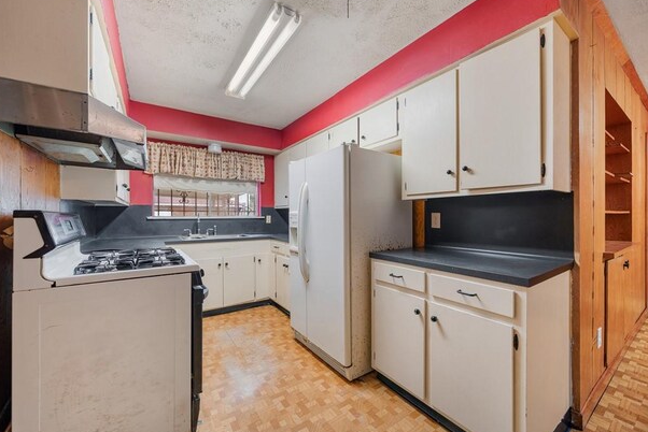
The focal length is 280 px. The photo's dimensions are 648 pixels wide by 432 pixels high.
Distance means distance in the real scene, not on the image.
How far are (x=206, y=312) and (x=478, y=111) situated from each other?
3.32 meters

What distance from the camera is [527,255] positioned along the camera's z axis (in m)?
1.74

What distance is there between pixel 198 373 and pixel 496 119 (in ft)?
7.03

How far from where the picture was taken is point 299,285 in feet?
8.23

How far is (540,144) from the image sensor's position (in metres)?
1.38

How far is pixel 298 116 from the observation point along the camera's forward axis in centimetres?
375

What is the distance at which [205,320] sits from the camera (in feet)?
10.5

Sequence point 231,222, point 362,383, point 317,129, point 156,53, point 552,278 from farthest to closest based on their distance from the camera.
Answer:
point 231,222, point 317,129, point 156,53, point 362,383, point 552,278

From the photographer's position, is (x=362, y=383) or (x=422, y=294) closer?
(x=422, y=294)

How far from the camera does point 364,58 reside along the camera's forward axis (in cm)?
238

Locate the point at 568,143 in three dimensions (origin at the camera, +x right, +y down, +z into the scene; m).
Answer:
(1.32, -0.39, 1.47)

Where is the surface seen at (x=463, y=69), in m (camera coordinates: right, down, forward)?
(0.86, -0.91, 1.69)

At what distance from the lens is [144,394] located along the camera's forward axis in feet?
4.50

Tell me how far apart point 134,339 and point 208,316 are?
6.81 feet

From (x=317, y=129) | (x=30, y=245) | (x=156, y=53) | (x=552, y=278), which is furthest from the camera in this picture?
(x=317, y=129)

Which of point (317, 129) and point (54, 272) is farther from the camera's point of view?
point (317, 129)

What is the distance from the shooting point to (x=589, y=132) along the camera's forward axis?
1.61 metres

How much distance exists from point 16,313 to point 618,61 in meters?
4.07

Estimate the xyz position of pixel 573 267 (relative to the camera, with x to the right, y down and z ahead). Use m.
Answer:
(1.37, 0.28, 1.50)

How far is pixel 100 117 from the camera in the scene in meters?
1.28

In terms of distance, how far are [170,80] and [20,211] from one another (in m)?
2.11

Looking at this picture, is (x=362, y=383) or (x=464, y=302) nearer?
(x=464, y=302)

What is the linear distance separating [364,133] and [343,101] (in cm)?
56
